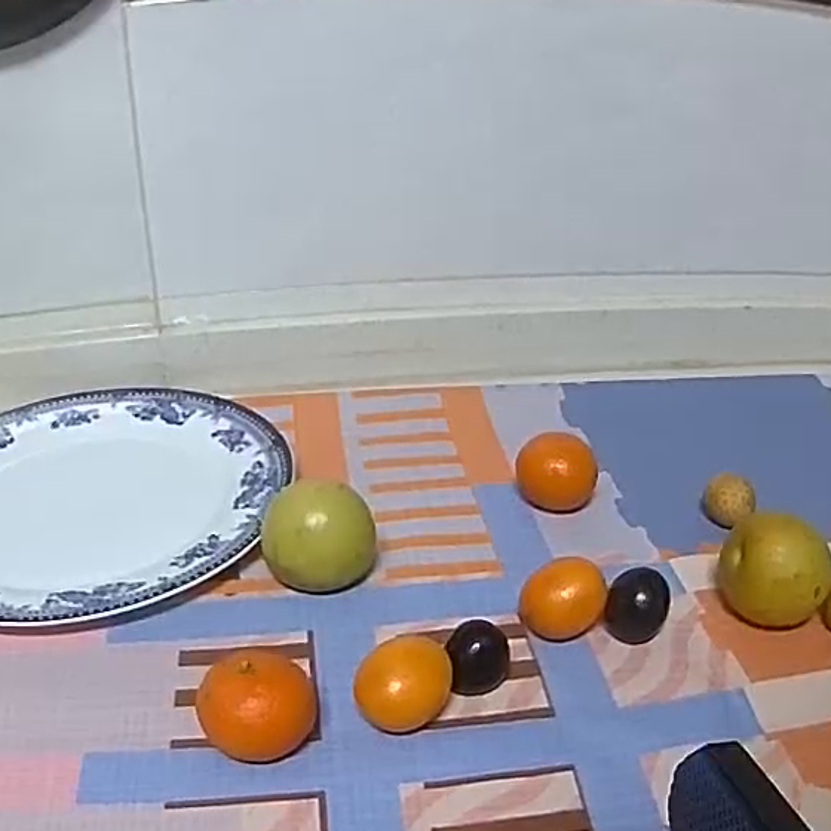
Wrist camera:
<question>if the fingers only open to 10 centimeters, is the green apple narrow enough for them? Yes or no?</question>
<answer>yes</answer>
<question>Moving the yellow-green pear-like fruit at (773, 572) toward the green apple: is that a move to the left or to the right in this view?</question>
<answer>left</answer>
